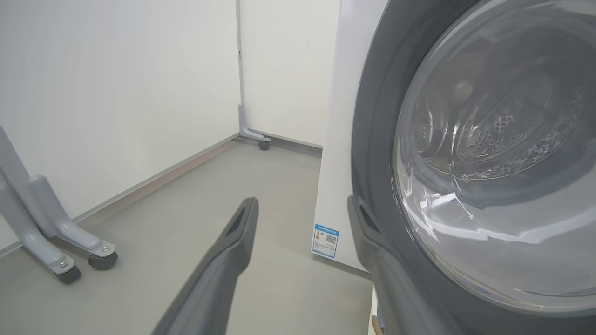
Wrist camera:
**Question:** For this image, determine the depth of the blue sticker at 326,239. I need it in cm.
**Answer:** About 56.5 centimetres.

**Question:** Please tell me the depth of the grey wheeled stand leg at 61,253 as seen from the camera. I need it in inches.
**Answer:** Its depth is about 20.2 inches.

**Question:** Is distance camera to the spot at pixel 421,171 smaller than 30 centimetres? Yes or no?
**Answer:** No.

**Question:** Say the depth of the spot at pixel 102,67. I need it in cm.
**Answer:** Approximately 56.4 centimetres.

